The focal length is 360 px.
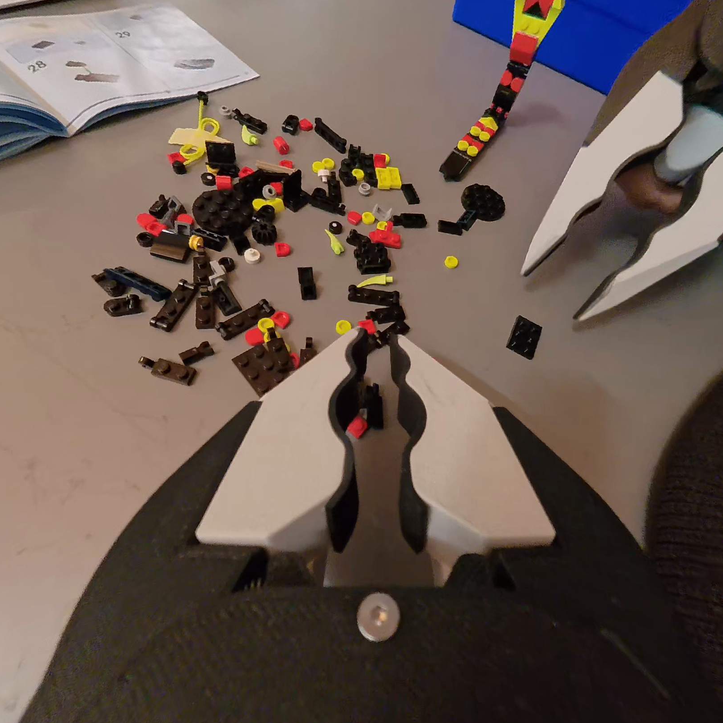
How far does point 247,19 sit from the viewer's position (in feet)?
0.99

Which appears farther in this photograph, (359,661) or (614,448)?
(614,448)

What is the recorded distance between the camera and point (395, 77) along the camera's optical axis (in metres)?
0.30

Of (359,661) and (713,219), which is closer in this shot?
(359,661)

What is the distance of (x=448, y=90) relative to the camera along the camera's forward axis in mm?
310

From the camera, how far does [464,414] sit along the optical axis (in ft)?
0.30

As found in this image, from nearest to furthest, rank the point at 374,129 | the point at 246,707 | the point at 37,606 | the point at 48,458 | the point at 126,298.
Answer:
1. the point at 246,707
2. the point at 37,606
3. the point at 48,458
4. the point at 126,298
5. the point at 374,129

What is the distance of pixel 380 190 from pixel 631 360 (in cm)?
19.4

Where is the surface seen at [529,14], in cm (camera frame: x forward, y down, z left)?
(23.3, -22.4, -11.0)

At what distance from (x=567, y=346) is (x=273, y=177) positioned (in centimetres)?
20.4

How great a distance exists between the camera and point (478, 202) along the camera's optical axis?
9.72 inches

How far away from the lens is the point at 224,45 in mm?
283

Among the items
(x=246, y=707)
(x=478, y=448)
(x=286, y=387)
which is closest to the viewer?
(x=246, y=707)

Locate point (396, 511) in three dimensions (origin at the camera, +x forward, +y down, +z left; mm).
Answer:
(156, 66, -16)

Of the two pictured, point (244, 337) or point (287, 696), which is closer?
point (287, 696)

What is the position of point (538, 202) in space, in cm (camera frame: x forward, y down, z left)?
(26.5, -11.9, -13.4)

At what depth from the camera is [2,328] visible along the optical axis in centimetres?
16.6

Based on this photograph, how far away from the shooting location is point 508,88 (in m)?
0.27

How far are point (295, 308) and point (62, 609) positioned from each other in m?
0.15

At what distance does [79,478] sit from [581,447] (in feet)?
0.75

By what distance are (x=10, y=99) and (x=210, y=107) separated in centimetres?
10.1

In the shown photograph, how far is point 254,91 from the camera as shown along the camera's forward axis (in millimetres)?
265

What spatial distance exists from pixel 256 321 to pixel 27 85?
0.20 m
